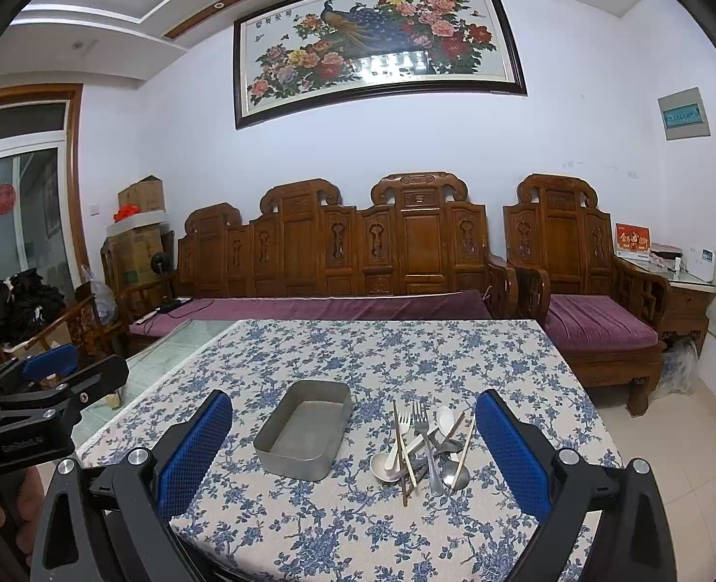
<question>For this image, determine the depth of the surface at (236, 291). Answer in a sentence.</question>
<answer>Seen from the camera, the surface at (236, 291) lies at a depth of 1.865 meters.</answer>
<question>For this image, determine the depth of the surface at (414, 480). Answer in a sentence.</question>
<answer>Seen from the camera, the surface at (414, 480) lies at a depth of 0.357 meters.</answer>
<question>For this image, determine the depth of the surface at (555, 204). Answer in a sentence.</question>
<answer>Seen from the camera, the surface at (555, 204) lies at a depth of 1.325 meters.</answer>
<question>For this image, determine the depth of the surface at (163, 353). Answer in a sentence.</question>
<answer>Seen from the camera, the surface at (163, 353) lies at a depth of 0.868 meters.</answer>
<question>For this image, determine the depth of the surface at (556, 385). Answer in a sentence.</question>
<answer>Seen from the camera, the surface at (556, 385) lies at a depth of 0.527 meters.</answer>
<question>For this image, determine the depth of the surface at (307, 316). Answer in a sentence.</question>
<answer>Seen from the camera, the surface at (307, 316) lies at a depth of 1.402 meters.</answer>
